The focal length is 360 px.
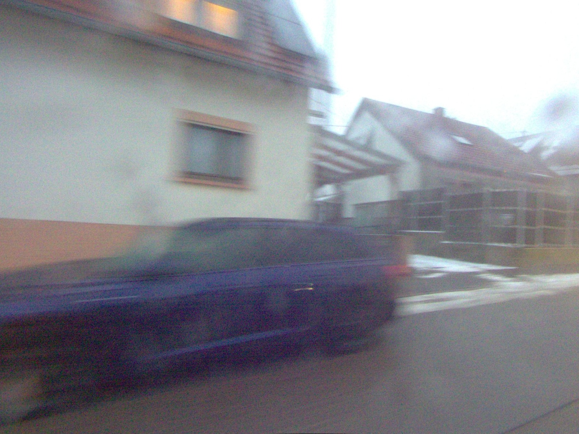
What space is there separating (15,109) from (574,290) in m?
11.4

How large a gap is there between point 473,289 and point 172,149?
267 inches

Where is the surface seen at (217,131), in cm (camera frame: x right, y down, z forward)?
(-156, -177, 787)

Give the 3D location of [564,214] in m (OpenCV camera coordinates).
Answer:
(9.88, -0.10, 12.13)

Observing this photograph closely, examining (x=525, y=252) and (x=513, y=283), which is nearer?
(x=513, y=283)

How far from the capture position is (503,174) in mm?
18384

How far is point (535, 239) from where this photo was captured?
11.4 m

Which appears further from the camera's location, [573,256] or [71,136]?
[573,256]

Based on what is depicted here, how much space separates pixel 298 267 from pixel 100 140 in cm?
509

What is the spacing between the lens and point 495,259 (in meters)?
11.2

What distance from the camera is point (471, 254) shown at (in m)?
11.8

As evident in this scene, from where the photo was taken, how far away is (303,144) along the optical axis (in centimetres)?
850

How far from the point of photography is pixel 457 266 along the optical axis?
980 cm

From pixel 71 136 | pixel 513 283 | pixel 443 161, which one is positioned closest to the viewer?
pixel 71 136

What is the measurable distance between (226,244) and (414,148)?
583 inches

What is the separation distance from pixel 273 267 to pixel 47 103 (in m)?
5.48

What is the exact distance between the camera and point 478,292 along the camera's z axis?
22.6 ft

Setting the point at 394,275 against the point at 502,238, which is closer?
the point at 394,275

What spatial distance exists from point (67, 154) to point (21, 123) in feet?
2.58

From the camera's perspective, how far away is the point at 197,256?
322 cm

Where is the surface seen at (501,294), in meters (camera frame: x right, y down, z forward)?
(4.23, 1.49, 6.81)

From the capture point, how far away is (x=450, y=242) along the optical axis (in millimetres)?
12893

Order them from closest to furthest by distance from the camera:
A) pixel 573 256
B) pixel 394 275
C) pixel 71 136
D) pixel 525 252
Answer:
pixel 394 275 → pixel 71 136 → pixel 525 252 → pixel 573 256
